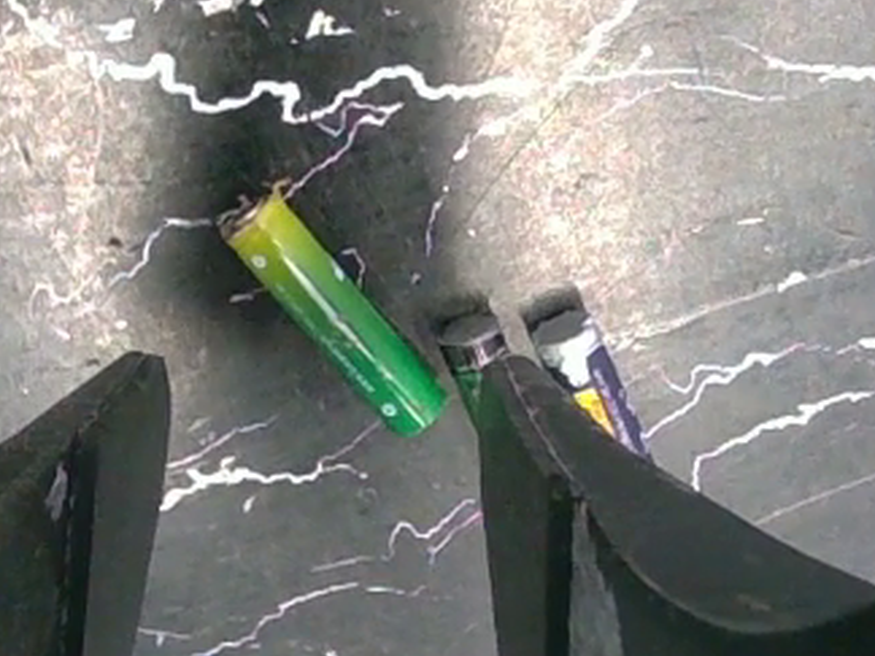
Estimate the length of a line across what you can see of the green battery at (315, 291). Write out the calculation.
True size ≈ 4.4 cm
Endpoints: (243, 208), (429, 422)
Apparent size = √((429 - 243)² + (422 - 208)²) = 284 px
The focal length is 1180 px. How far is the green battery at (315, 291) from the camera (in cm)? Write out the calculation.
Distance = focal length · true size / apparent size = 1180 · 4.4 / 284 = 18.3 cm
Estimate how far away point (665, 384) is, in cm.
19.0
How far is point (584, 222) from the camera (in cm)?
18.0
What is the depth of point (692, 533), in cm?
8.5
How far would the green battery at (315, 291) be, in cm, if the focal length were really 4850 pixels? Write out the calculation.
Distance = focal length · true size / apparent size = 4850 · 4.4 / 284 = 75.1 cm
